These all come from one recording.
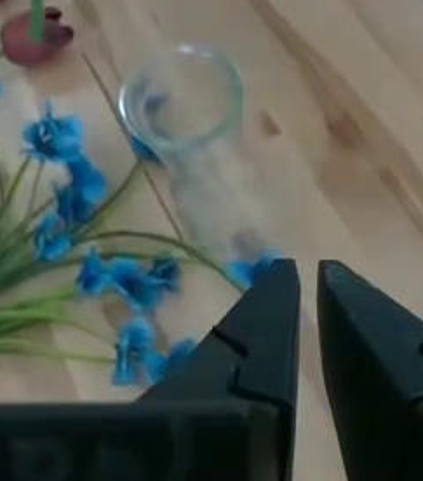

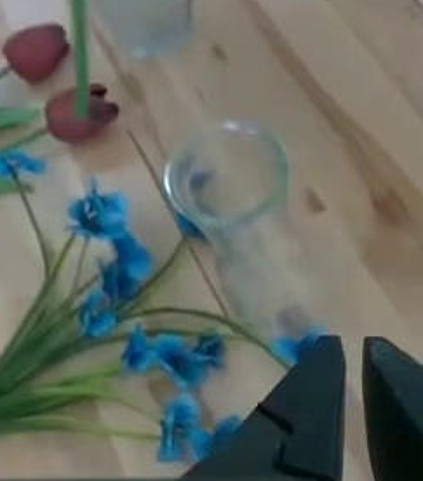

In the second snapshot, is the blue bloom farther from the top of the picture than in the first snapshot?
yes
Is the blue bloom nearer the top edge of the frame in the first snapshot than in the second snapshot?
yes
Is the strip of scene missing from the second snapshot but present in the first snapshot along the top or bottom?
bottom
